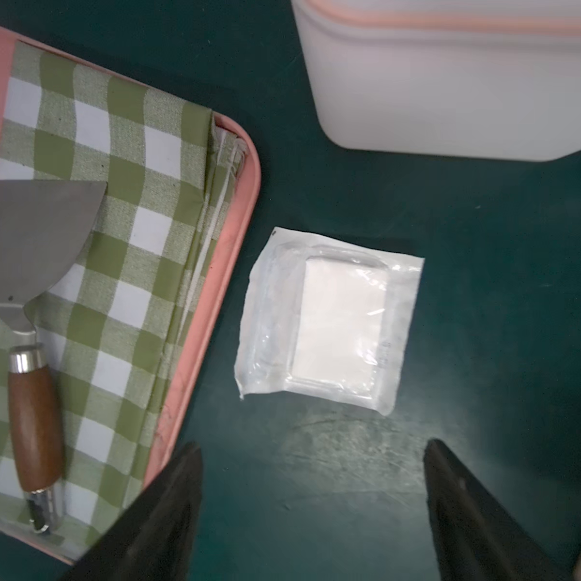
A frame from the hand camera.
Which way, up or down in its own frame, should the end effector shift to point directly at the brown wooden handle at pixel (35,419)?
Down.
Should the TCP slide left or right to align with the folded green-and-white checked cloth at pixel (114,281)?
Left.
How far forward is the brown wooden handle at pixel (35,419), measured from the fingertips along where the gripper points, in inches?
Around 3.4in.
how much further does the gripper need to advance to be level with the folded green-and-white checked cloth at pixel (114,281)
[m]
Around 0.130m.
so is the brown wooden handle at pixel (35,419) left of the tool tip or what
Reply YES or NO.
YES.
